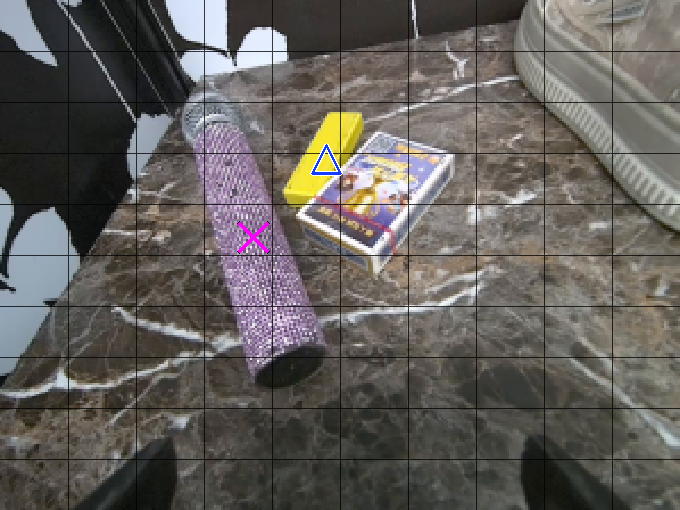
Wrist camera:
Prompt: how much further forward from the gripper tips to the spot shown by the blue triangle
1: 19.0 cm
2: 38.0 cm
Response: 1

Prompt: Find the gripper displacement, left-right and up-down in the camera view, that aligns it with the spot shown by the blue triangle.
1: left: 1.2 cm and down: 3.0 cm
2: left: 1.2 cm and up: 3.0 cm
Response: 2

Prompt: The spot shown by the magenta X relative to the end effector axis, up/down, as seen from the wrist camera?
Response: Up: 1.1 cm.

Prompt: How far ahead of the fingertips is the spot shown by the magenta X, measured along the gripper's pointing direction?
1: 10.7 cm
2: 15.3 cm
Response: 1

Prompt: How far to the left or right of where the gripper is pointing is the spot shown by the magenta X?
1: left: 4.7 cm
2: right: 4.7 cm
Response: 1

